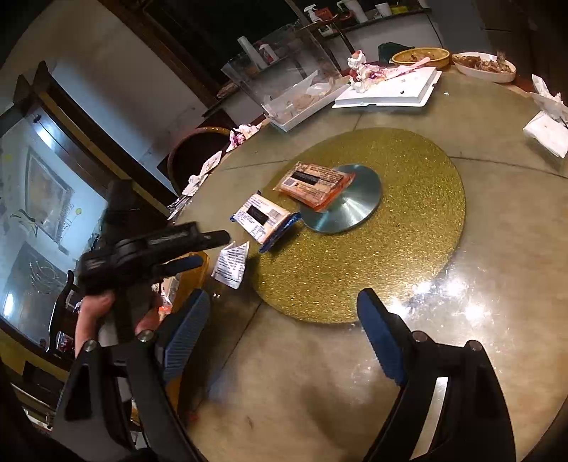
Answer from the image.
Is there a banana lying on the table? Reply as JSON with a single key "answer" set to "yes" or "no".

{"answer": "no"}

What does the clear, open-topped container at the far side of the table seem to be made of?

It seems to be made of transparent plastic.

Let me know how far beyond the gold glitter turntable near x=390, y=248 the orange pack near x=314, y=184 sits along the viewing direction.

The orange pack near x=314, y=184 sits 3.2 inches further back.

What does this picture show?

A gripper's two dark fingers reach over a shiny table with a round gold glittery mat, a disc and some packets on it, while a person's hand holds a dark device at the left.

